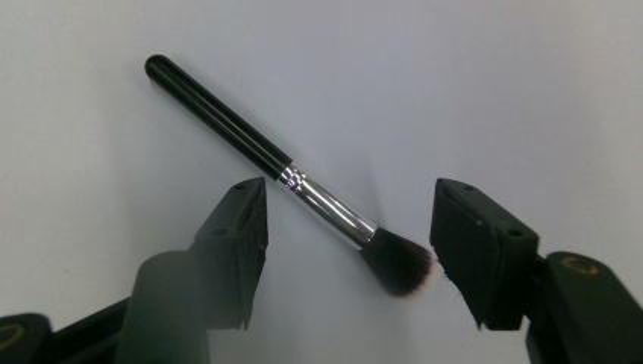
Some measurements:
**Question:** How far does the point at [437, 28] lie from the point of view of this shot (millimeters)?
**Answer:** 156

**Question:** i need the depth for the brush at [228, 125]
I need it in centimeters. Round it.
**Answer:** 14

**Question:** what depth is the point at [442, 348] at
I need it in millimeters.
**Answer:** 153

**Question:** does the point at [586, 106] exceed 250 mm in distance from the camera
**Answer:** No.

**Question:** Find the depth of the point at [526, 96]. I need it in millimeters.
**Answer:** 158

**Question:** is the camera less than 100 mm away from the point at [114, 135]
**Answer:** No.

